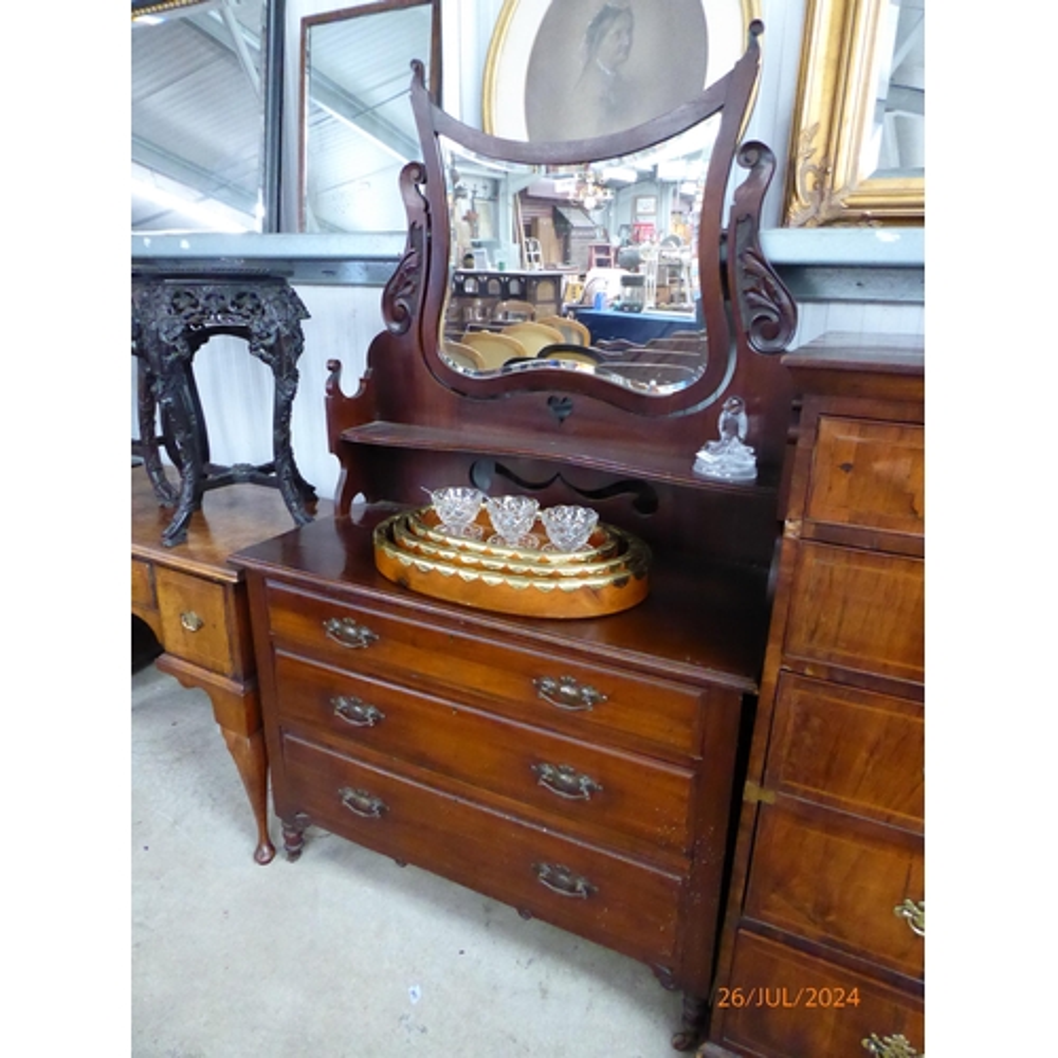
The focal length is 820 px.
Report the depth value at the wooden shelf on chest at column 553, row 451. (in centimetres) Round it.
157 centimetres
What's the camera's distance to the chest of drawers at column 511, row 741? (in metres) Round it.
1.46 metres
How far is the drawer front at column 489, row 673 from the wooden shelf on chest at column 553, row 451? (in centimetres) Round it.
44 centimetres
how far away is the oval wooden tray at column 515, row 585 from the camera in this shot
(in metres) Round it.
1.41 metres
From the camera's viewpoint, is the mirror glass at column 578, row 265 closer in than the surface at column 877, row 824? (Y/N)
N
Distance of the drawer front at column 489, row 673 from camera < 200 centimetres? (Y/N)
Y
